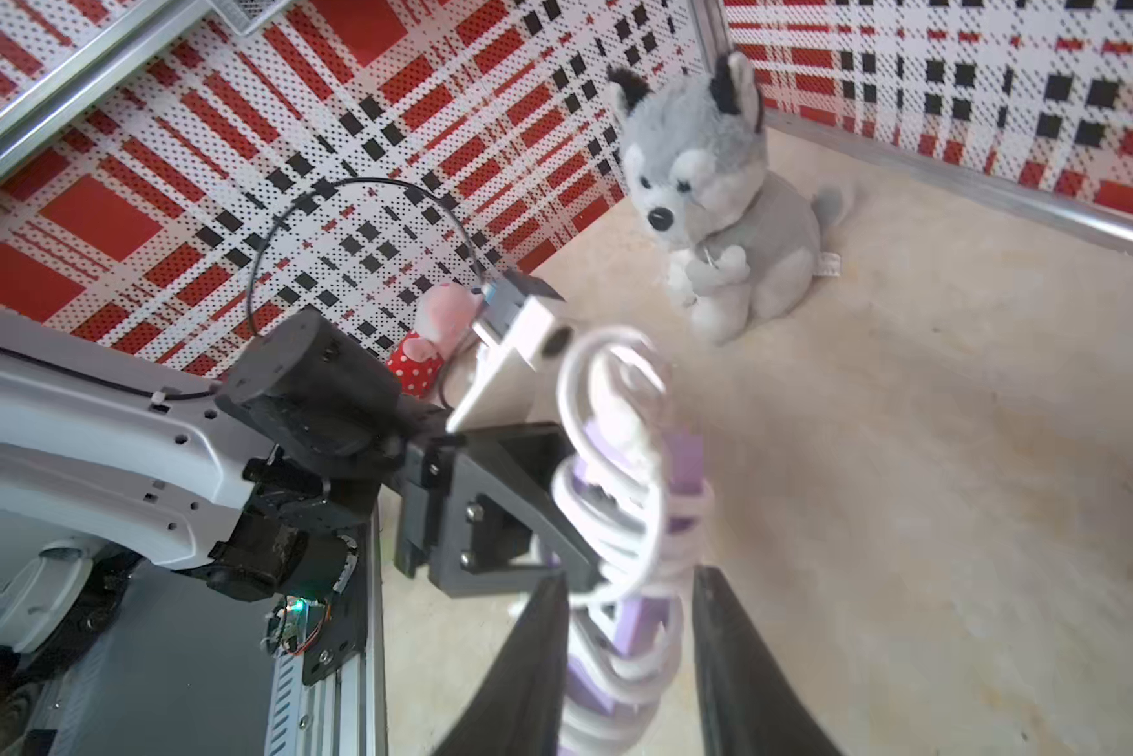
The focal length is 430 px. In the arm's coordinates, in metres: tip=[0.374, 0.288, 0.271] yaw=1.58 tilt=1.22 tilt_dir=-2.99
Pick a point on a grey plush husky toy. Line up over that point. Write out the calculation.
Grey plush husky toy: at (734, 224)
Spot straight below the gripper: (782, 720)
Offset right in the image ≈ 0.047 m, ignoring height (the point only appears left of the landing spot because of the viewpoint)
Offset up in the image ≈ 0.296 m
Image right, in the arm's axes = (cos(yaw), sin(yaw)) = (cos(1.58), sin(1.58)) = (-0.009, 1.000)
Image up, in the arm's axes = (-sin(yaw), cos(yaw)) = (-1.000, -0.009)
Move = offset right · image right + offset up · image up = 0.047 · (-0.009, 1.000) + 0.296 · (-1.000, -0.009) = (-0.296, 0.044) m
Goal = tip + move = (0.374, 0.288) + (-0.296, 0.044) = (0.078, 0.332) m
Distance to move = √((-0.296)² + 0.044²) = 0.299 m
Lined up before moving (within 0.02 m)? 0.299 ≥ 0.02, so no
